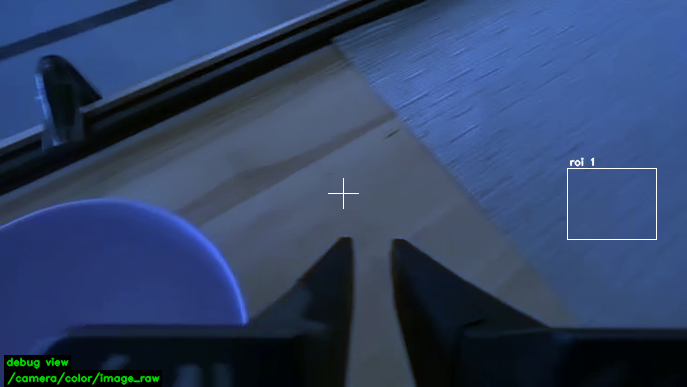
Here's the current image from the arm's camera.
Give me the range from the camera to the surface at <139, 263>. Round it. Somewhere near 0.19 m.
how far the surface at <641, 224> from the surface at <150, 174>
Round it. It comes to 0.37 m.
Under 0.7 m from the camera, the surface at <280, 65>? yes
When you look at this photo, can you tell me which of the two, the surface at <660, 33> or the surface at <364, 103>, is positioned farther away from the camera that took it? the surface at <660, 33>
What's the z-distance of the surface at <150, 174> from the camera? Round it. Roughly 0.25 m.
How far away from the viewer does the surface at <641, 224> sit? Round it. Maybe 0.26 m.
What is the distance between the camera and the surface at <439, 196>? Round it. That's 0.26 m.
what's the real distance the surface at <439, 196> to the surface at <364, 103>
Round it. They're about 0.10 m apart.
